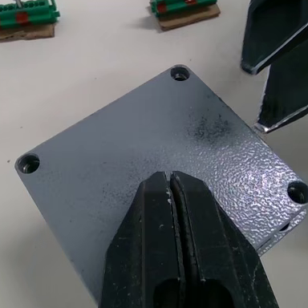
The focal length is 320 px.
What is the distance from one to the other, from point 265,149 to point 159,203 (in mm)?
55

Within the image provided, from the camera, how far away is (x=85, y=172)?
11.1 cm

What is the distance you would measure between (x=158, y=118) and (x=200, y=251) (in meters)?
0.068

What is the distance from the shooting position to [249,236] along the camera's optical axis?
0.097 m

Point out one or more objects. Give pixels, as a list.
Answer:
- lid (163,169)

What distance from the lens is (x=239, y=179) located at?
0.107 m

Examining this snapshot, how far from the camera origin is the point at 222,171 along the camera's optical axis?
0.355 ft

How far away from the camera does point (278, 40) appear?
99 millimetres

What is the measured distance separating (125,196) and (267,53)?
0.217ft

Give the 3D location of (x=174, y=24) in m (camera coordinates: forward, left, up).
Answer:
(0.215, -0.014, 0.088)

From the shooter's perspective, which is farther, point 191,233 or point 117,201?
point 117,201

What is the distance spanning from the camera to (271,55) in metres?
0.103

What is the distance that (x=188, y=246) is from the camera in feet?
0.214

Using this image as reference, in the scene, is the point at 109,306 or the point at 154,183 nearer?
the point at 109,306

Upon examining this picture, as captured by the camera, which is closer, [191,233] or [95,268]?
[191,233]

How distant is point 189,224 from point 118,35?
0.598ft

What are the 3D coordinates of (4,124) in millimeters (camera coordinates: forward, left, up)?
(180, 88, 17)

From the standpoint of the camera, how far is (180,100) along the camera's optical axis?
12.5cm
